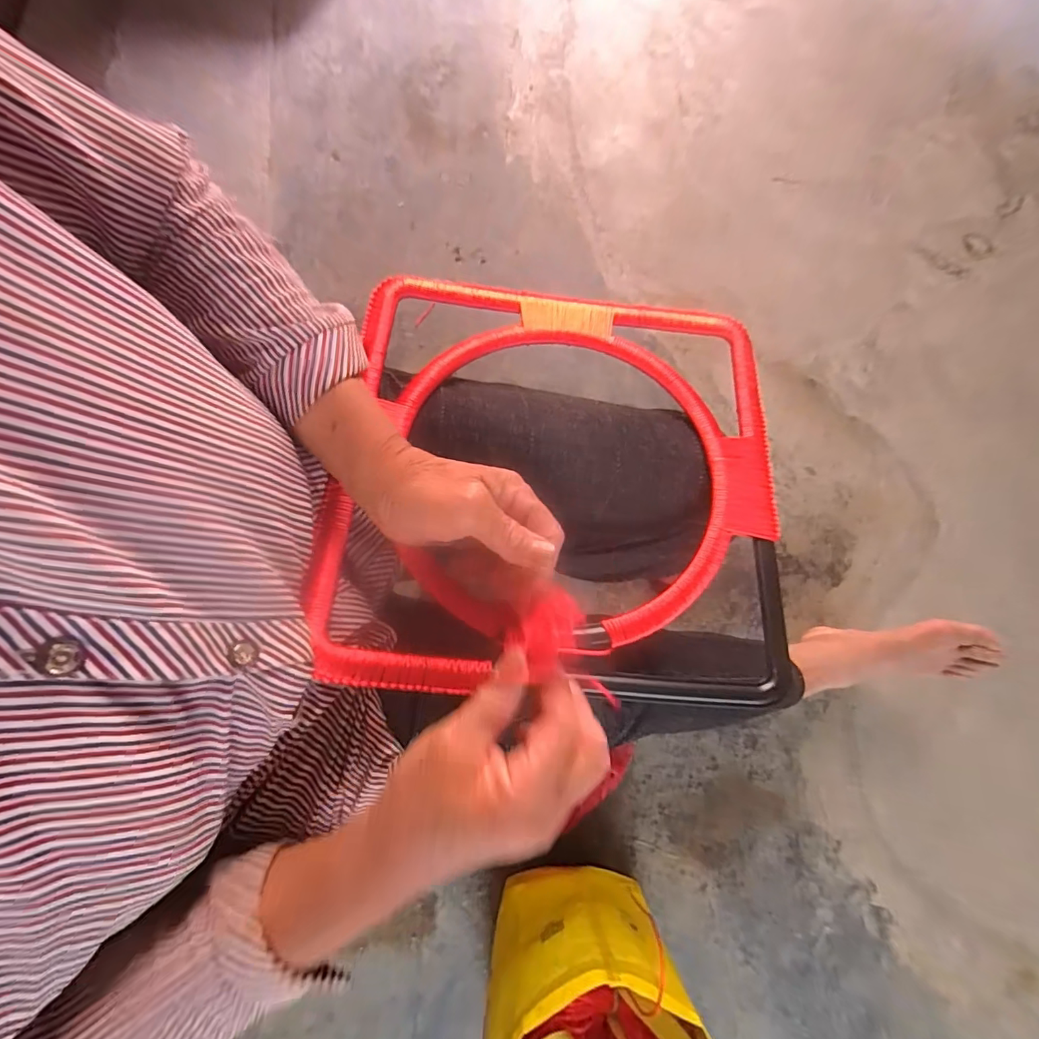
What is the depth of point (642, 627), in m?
0.353
